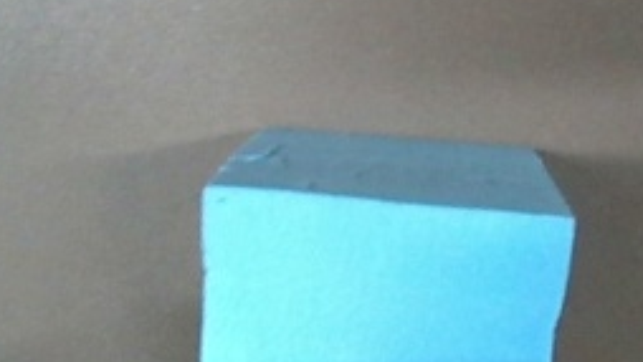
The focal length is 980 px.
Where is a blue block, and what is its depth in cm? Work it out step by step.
Location: (386, 274)
Edges: (204, 325), (550, 350)
Size in pixels = √((550 - 204)² + (350 - 325)²) = 347 px
Real size ≈ 5.7 cm
Distance from the camera = focal length × real size / size in pixels = 980 × 5.7 / 347 = 16.1 cm
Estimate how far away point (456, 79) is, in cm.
21.3
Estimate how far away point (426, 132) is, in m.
0.215
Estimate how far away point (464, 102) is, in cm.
21.4
